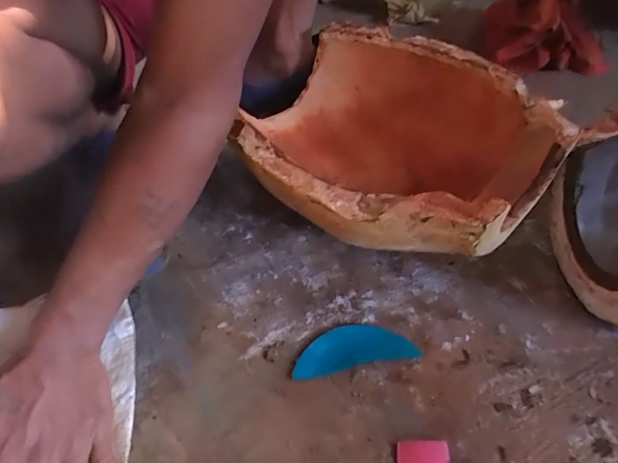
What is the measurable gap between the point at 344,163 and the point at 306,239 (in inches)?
5.57

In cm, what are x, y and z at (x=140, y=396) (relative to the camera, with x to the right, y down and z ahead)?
(-15.4, 15.1, 38.3)

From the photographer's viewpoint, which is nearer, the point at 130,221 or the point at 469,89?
the point at 130,221

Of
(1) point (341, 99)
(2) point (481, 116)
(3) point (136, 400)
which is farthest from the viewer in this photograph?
(1) point (341, 99)

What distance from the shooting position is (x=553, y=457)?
344 mm

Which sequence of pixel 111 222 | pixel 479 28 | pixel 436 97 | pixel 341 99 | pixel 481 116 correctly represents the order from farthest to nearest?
pixel 479 28 → pixel 341 99 → pixel 436 97 → pixel 481 116 → pixel 111 222

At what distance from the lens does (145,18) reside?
465 mm

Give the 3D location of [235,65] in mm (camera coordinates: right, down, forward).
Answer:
(-53, -120, 302)

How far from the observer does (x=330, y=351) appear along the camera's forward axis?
398 mm

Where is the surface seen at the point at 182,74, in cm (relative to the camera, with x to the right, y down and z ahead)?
(-8.7, -10.8, 28.8)

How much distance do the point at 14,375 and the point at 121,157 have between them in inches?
7.76

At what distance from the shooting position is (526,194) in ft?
1.30

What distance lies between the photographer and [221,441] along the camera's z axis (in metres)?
0.36

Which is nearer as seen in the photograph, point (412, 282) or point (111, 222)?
point (111, 222)

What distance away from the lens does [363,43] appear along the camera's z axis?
1.763ft

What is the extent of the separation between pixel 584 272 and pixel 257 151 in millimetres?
324

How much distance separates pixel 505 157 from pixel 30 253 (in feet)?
1.71

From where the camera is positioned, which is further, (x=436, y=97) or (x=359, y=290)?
(x=436, y=97)

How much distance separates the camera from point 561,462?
1.123 ft

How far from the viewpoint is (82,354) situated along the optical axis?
0.36 metres

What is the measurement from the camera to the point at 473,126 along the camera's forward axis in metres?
0.46

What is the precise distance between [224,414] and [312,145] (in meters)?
0.36

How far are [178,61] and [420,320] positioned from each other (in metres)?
0.32
